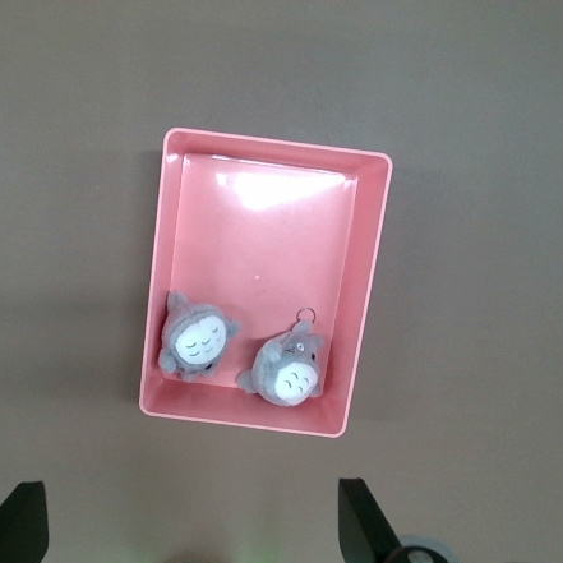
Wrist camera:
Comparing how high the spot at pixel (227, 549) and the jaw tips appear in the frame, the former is lower.
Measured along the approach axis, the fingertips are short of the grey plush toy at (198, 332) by 427 millimetres.
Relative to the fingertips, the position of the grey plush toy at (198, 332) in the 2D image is higher.
